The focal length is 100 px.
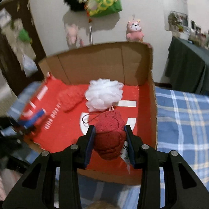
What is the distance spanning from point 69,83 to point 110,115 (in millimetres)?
294

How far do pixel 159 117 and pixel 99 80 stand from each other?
17.9cm

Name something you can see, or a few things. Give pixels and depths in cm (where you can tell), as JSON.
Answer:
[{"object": "red plush towel toy", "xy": [109, 135], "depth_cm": 9.9}, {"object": "dark-covered table", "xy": [206, 67]}, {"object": "blurred red pouf", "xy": [71, 99], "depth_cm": 25.2}, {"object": "white pouf", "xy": [103, 96], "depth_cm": 21.3}]

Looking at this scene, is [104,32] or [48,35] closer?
[104,32]

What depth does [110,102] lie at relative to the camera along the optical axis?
0.214 m

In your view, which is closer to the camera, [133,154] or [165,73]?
[133,154]

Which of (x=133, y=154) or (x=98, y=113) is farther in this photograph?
(x=98, y=113)

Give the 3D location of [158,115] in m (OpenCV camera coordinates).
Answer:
(0.132, 0.028, 0.217)

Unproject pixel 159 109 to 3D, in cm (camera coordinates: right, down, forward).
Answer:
(14.1, 1.3, 22.8)

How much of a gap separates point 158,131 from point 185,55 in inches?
29.95

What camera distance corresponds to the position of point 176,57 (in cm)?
70.4

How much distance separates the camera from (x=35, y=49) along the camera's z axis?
3.605ft

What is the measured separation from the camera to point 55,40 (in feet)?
3.639

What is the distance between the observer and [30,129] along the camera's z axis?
0.197m

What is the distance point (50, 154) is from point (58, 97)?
0.708ft

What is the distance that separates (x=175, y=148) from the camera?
15.3cm

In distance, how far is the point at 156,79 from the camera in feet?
3.968

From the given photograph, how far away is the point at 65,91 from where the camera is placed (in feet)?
0.838
